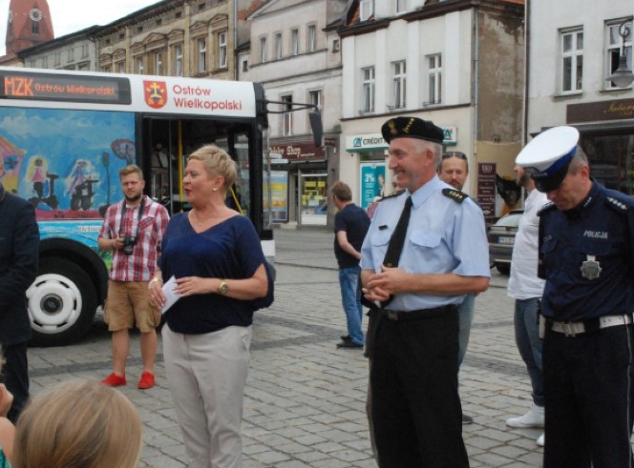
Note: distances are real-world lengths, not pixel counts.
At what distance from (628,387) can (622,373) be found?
75 millimetres

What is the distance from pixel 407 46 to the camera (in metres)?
34.8

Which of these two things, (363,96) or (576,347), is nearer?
(576,347)

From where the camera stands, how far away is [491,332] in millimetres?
10209

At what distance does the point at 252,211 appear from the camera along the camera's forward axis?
10.8m

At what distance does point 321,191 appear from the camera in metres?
39.8

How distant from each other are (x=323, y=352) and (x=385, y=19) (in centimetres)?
2852

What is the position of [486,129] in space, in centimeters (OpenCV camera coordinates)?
(623, -386, 3251)

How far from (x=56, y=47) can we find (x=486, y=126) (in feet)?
133

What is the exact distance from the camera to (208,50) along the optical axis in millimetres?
47148

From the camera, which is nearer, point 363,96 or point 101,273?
point 101,273

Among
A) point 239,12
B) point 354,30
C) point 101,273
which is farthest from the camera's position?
point 239,12

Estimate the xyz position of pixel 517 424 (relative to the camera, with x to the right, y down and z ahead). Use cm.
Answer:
(137, 130, 596)

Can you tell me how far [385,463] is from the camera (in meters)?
3.85

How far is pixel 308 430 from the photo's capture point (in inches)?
233

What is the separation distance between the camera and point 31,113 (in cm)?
935

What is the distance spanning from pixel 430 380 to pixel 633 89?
25668 mm

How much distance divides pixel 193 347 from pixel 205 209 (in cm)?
65

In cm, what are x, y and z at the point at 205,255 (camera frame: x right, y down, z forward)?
(-51, 10, 405)

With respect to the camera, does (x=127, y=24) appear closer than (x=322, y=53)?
No

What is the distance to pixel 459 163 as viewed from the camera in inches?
216

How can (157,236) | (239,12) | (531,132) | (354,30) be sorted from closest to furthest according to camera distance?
(157,236)
(531,132)
(354,30)
(239,12)

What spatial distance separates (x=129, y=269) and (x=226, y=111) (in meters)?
3.74
